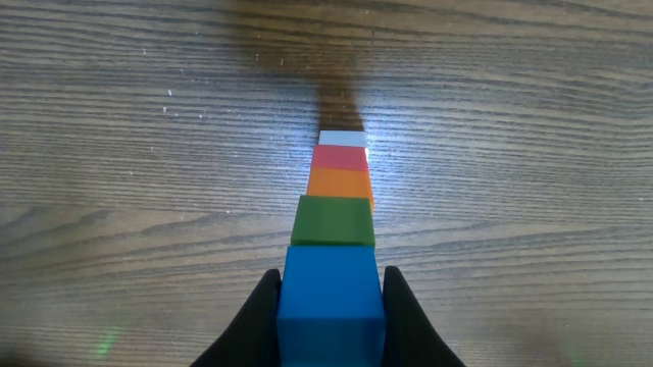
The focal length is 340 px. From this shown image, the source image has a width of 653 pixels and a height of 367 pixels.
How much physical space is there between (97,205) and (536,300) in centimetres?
32.0

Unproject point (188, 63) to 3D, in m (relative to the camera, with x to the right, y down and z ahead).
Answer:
(-0.073, -0.066, 0.177)

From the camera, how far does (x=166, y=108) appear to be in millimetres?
188

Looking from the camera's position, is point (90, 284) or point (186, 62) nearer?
point (186, 62)

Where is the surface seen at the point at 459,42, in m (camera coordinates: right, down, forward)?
(0.068, -0.073, 0.168)

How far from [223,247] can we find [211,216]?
0.085 feet

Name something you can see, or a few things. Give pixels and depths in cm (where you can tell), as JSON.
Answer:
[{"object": "green cube", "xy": [334, 221], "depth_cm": 10.4}, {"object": "blue cube", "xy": [332, 297], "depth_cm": 8.1}, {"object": "white cube", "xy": [344, 140]}, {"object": "orange cube", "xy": [339, 181], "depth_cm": 13.7}]

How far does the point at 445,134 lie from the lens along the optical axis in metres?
0.191

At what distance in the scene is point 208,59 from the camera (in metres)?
0.176

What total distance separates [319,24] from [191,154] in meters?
0.105

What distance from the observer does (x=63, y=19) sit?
0.552 feet

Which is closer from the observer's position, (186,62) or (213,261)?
(186,62)

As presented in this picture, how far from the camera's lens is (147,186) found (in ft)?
0.697

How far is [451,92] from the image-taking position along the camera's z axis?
0.180m

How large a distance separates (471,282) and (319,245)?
0.621 ft

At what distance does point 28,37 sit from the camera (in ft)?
0.566

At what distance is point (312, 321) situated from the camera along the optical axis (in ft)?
0.245

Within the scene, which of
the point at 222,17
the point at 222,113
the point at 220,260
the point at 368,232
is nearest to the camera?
the point at 368,232
